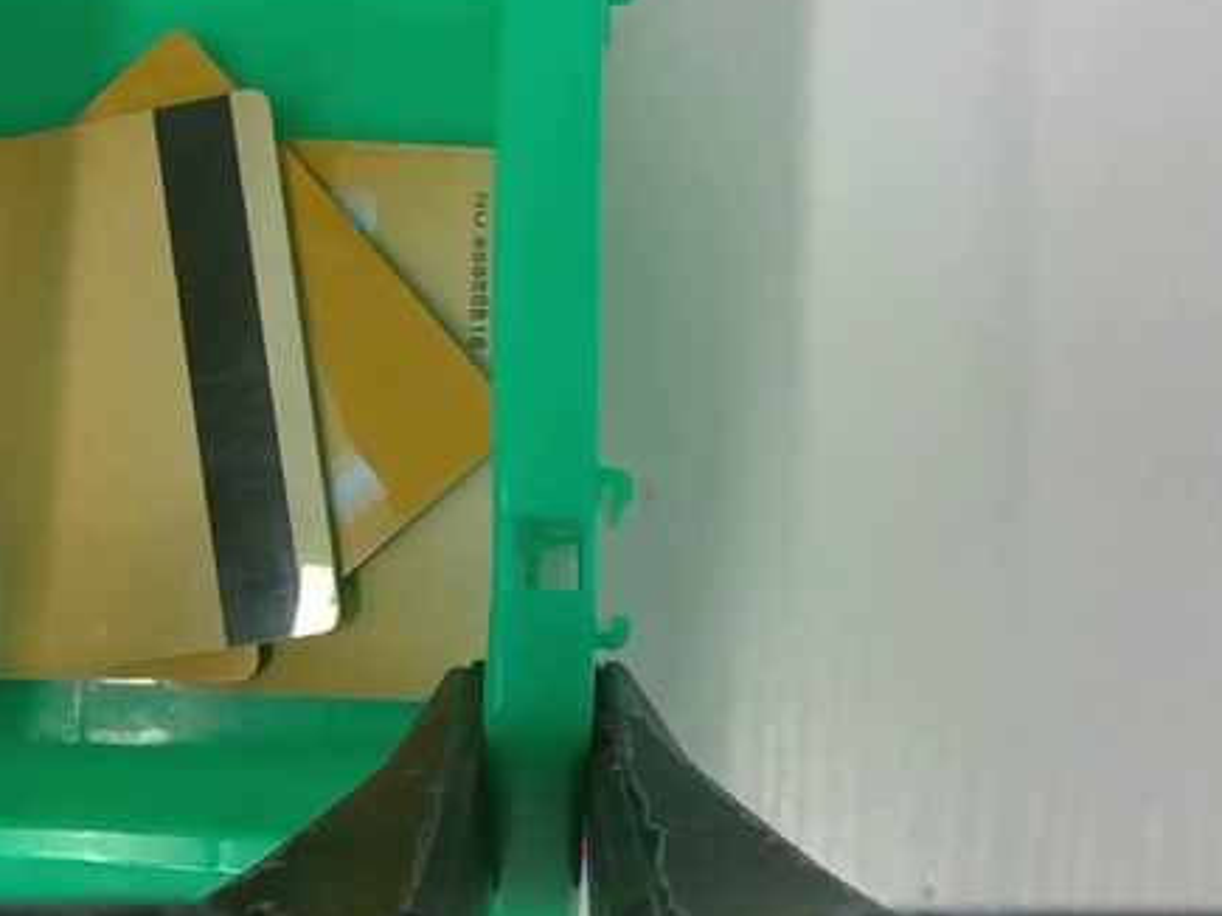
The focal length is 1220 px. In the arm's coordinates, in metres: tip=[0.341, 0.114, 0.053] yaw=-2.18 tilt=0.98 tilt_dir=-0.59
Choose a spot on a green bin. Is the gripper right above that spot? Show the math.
Green bin: at (557, 209)
Where the gripper would land: (549, 680)
Error right in the picture ≈ 0.003 m
Error up in the picture ≈ 0.048 m
Picture right, in the arm's axes = (cos(yaw), sin(yaw)) = (cos(-2.18), sin(-2.18)) = (-0.572, -0.820)
Picture up, in the arm's axes = (-sin(yaw), cos(yaw)) = (0.820, -0.572)
Move = error right × picture right + error up × picture up = 0.003 × (-0.572, -0.820) + 0.048 × (0.820, -0.572) = (0.038, -0.030) m
Target = tip + move = (0.341, 0.114) + (0.038, -0.030) = (0.379, 0.084) m
Length of the move = √(0.038² + (-0.030)²) = 0.048 m
Lined up (within 0.02 m)? 0.048 ≥ 0.02, so no
